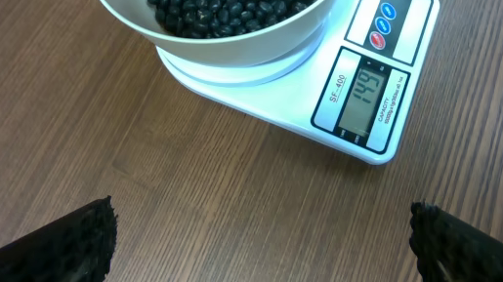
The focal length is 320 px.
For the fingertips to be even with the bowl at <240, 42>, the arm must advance 84 mm.
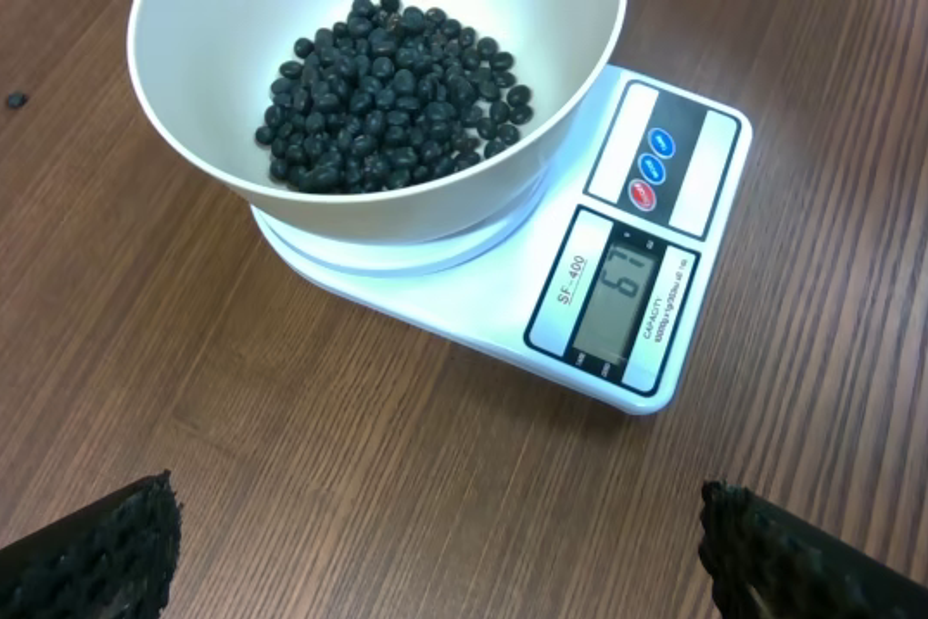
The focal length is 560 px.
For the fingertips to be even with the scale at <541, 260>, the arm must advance 149 mm.
